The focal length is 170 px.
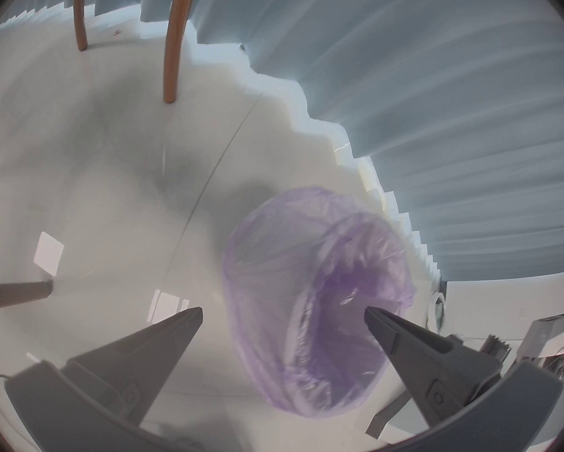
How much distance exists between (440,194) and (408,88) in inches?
18.10

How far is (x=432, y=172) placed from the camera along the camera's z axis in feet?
1.59

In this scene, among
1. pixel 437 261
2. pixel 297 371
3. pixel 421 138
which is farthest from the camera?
pixel 437 261

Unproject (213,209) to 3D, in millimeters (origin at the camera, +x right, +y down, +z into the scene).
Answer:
(-130, -31, 319)

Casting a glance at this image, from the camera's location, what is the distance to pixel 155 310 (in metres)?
0.24

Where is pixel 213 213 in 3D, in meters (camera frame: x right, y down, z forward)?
(-0.130, -0.024, 0.318)

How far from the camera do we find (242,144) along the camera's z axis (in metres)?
0.37

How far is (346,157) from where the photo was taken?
1.951 ft

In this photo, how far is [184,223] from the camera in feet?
0.94

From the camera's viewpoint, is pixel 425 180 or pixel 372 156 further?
pixel 372 156

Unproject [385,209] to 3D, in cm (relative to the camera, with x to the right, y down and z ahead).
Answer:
(47.3, -7.5, 73.1)

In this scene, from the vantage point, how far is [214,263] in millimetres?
309

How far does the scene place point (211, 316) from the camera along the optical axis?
291 mm

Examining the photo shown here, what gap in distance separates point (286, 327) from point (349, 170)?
1.979 feet

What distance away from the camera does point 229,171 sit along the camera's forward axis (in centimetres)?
34.4

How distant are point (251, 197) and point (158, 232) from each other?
0.20m

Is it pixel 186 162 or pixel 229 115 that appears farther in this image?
pixel 229 115

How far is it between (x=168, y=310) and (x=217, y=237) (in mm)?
158

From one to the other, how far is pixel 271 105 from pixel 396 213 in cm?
76.4

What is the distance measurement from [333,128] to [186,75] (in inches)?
19.38

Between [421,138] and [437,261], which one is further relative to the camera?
[437,261]

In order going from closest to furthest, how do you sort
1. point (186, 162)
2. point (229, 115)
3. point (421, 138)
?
1. point (186, 162)
2. point (229, 115)
3. point (421, 138)

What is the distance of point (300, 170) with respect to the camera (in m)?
0.46
